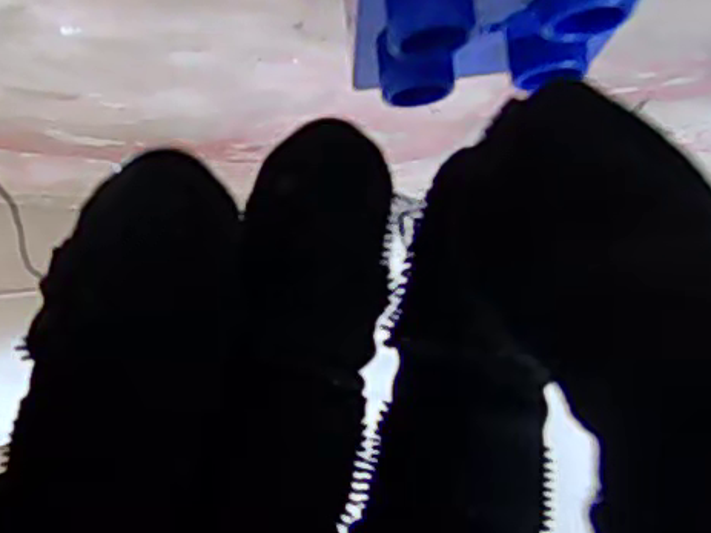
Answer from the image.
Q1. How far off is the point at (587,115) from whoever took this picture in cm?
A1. The camera sees the point at (587,115) at a depth of 9.1 cm.

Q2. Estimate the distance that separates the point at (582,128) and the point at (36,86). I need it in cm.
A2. distance from the point at (582,128) to the point at (36,86) is roughly 20.4 cm

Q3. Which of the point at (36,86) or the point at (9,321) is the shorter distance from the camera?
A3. Weighing the point at (36,86) against the point at (9,321) for camera distance, the nearer is the point at (36,86).

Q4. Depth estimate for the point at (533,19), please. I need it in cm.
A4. The point at (533,19) is at a depth of 10.3 cm.

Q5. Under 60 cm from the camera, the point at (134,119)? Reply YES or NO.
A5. YES

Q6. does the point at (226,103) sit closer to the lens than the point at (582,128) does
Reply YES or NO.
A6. NO

